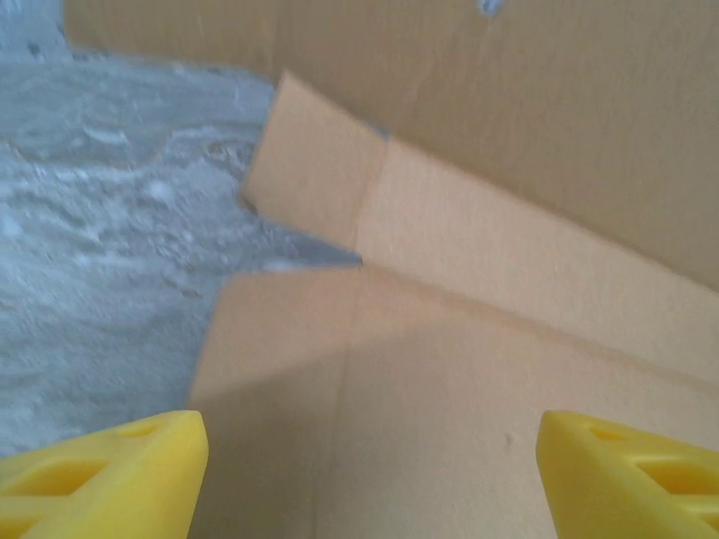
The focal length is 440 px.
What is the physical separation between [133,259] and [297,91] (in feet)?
0.621

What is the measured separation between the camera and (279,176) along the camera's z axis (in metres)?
0.145

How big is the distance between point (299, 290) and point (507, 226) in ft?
0.310

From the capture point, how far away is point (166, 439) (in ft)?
0.253

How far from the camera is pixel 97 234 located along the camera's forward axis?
27.9 centimetres

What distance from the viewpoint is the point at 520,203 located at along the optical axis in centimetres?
18.8

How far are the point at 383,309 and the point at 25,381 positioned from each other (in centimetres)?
19.0

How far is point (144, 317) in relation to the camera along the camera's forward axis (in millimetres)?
254

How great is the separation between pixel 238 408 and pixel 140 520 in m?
0.059

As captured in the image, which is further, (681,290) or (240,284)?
(681,290)

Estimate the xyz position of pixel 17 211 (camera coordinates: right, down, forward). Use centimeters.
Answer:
(-21.9, -3.7, 27.5)

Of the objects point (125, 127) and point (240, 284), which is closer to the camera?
point (240, 284)

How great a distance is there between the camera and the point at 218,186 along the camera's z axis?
0.327 metres

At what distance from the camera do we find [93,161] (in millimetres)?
314

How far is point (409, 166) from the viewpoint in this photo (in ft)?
0.551

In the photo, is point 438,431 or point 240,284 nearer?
point 240,284

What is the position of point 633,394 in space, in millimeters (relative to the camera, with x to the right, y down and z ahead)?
(131, 61, 214)

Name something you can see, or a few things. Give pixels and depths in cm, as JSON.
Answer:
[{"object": "flat panel", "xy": [472, 337], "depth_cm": 18.1}]
